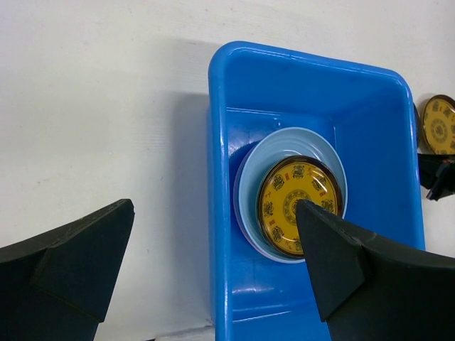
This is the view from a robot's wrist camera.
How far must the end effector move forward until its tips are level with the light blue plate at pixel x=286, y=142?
Estimated 21.7 cm.
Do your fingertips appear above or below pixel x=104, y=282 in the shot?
In the shot, the fingertips are above pixel x=104, y=282.
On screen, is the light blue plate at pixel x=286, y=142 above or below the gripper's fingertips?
The light blue plate at pixel x=286, y=142 appears above the gripper's fingertips in the 2D image.
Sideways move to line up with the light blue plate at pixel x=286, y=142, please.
Looks like 9.2 cm to the right.
